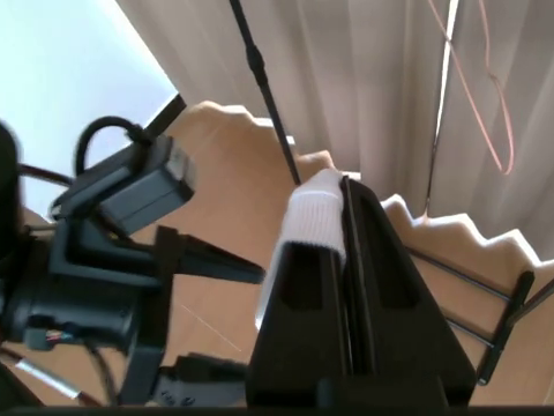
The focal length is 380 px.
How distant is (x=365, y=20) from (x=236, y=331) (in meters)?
1.113

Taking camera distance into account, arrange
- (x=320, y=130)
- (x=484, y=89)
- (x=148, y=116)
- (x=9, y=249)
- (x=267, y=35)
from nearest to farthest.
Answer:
(x=9, y=249), (x=484, y=89), (x=267, y=35), (x=320, y=130), (x=148, y=116)

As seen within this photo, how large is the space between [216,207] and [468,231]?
105.8 centimetres

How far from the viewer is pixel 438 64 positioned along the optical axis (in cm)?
76.6

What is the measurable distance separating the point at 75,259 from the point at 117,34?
1.699 meters

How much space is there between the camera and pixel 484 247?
4.265 feet

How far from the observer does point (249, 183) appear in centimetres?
174.4

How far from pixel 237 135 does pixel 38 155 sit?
0.844 m

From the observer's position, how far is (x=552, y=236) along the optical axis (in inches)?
40.51

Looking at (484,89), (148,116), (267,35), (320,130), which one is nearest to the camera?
(484,89)

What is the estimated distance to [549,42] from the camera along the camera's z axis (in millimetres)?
611

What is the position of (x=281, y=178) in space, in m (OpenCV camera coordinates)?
(0.024, -0.133, 1.706)

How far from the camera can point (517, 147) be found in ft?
2.722

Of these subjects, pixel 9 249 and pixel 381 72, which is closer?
pixel 9 249

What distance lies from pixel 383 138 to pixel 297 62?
1.143 ft

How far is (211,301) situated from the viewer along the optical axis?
1500mm

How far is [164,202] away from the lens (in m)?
0.224

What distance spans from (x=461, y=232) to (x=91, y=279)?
1375 millimetres

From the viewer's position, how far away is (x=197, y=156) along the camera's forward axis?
190.9 centimetres

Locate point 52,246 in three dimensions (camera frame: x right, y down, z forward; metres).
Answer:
(-0.132, 0.023, 0.232)

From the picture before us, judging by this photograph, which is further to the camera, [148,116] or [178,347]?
[148,116]

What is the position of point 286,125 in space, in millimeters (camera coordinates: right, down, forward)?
(44, -324, 1475)
